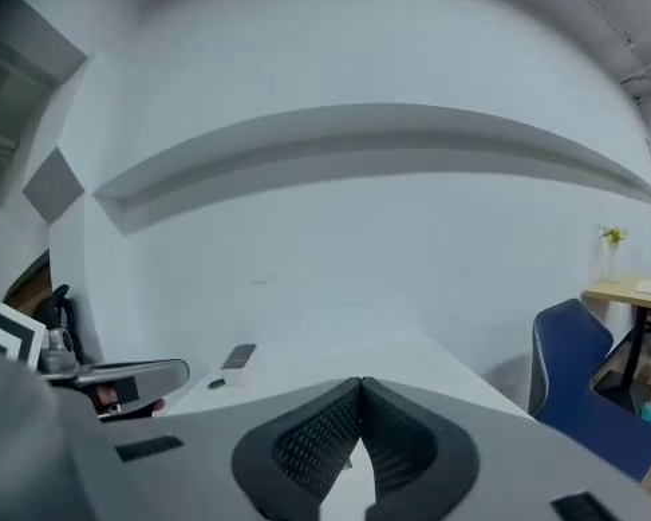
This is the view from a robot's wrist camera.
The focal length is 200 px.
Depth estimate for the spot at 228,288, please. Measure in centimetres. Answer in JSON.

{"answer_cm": 65}

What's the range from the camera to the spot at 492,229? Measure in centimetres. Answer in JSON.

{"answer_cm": 61}

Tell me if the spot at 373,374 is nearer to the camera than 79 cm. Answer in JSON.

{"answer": true}

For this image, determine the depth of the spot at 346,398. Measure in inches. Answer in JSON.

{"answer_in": 3}

